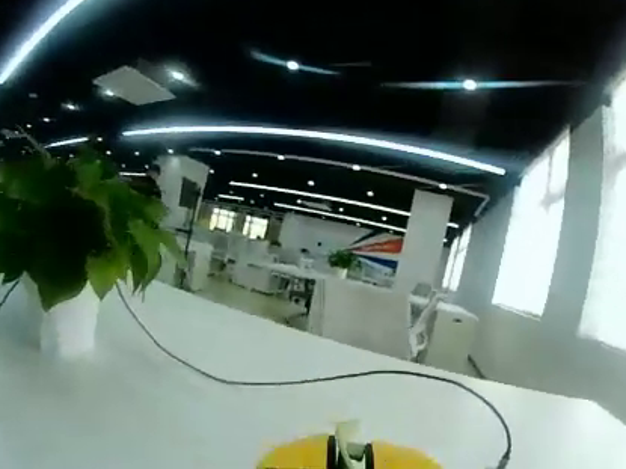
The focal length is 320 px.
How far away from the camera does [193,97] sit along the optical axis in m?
3.811

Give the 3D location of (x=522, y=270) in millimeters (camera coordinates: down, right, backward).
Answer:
(304, 2122, -2737)

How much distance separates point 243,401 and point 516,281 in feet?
10.851

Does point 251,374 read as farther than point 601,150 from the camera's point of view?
No

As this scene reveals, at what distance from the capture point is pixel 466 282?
4742mm

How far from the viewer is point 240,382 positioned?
18.90 inches

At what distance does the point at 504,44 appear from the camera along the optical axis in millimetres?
1815

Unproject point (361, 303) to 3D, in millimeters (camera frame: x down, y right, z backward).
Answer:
(288, 199, -1291)

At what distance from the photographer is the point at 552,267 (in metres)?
2.017

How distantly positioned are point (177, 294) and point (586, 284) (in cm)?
219.9

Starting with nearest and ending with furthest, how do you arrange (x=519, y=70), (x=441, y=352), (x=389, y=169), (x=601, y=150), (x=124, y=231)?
1. (x=124, y=231)
2. (x=601, y=150)
3. (x=519, y=70)
4. (x=441, y=352)
5. (x=389, y=169)

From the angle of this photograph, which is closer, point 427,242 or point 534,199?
point 534,199

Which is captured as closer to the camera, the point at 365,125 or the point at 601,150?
the point at 601,150

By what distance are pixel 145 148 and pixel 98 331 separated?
19.079ft

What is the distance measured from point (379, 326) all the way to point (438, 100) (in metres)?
2.579

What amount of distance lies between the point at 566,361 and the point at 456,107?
8.482 feet

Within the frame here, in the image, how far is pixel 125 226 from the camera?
0.352 metres

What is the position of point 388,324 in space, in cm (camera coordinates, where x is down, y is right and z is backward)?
(38.3, 31.8, -129.0)

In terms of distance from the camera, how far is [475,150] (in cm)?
348.1

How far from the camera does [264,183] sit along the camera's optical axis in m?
5.146

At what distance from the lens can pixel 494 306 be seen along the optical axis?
3322 mm

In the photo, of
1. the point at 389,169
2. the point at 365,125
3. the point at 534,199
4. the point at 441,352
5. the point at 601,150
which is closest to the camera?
the point at 601,150

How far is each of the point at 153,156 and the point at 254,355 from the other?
571.6 cm
